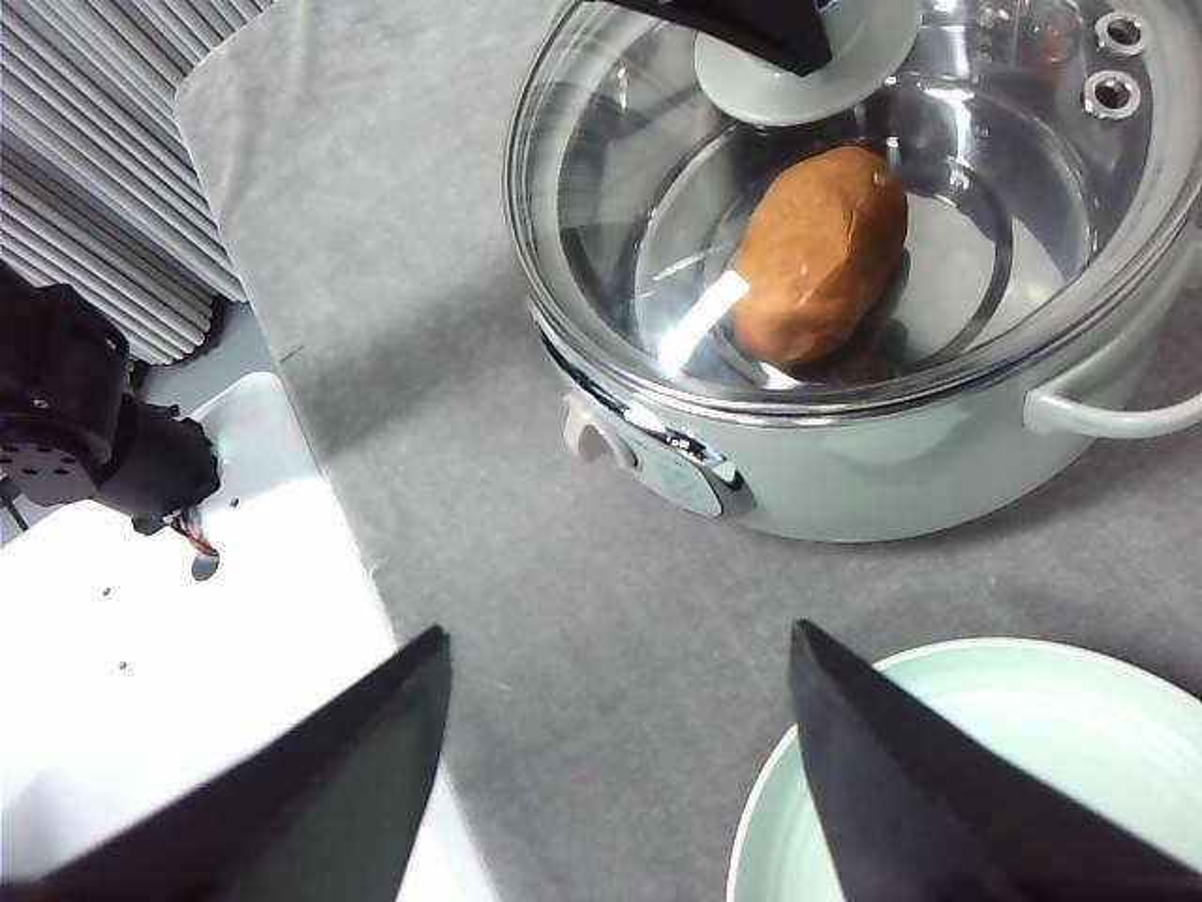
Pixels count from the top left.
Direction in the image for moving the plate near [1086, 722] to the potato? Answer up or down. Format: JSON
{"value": "up"}
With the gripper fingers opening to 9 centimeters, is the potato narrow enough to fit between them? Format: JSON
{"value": true}
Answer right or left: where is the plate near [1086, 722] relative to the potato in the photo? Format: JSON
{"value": "right"}
